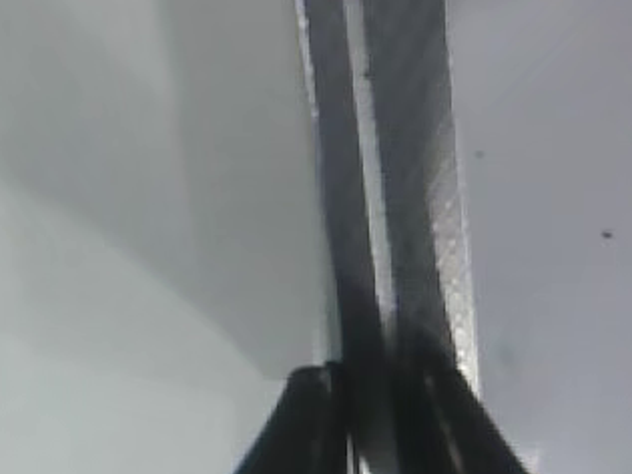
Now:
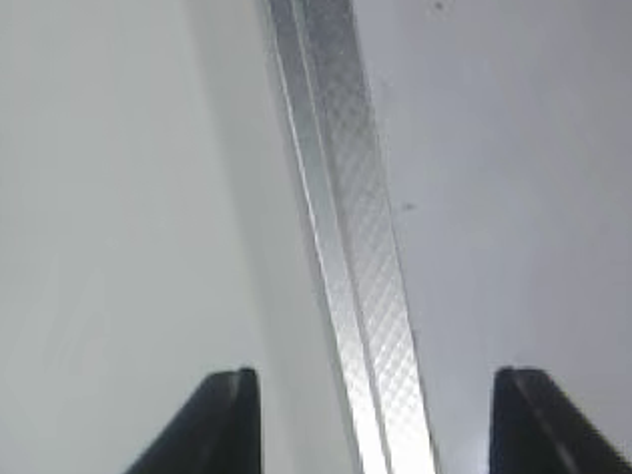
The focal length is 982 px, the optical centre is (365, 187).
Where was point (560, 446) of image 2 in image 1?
on the gripper
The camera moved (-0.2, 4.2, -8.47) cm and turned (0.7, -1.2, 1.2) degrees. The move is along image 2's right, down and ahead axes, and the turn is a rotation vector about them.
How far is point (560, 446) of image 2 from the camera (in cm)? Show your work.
In image 1: it moves with the camera, so can't triangulate
Depth ≈ 9.8 cm
